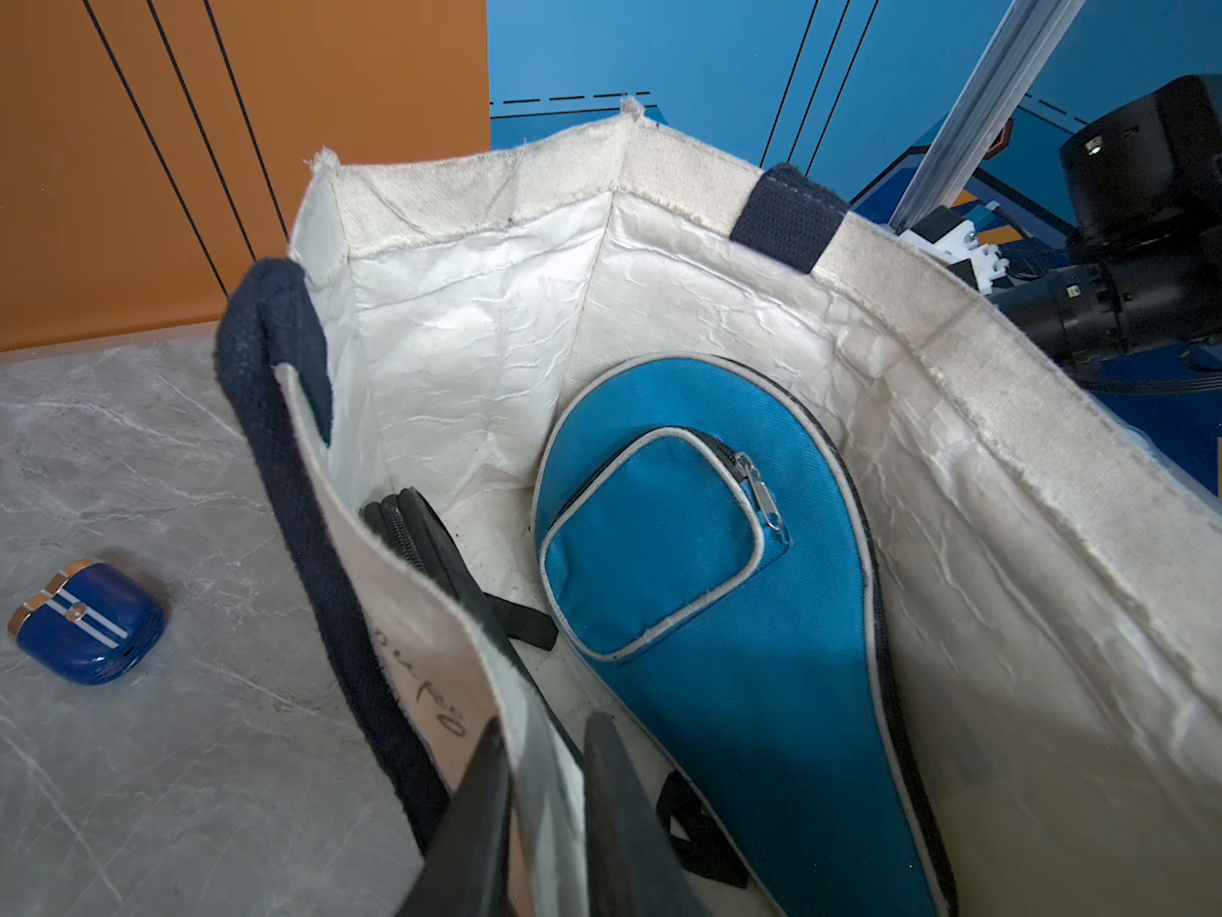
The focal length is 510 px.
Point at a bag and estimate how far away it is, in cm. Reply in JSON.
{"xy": [1094, 622], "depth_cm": 13.7}
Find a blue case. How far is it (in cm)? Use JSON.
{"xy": [707, 571], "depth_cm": 24.0}
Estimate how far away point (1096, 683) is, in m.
0.139
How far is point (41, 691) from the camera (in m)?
0.303
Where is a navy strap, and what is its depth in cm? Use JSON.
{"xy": [789, 221], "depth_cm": 21.6}
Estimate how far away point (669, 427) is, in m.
0.242
